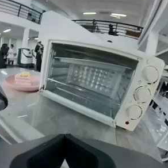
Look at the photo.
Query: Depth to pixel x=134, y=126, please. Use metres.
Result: 0.268 m
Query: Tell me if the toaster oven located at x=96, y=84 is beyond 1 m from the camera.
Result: no
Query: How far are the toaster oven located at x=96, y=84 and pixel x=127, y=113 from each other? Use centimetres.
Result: 28.9 cm
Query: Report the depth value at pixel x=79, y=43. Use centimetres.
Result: 29.1 cm
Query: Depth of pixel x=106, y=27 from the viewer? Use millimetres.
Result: 4480 mm
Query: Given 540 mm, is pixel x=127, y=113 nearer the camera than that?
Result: yes
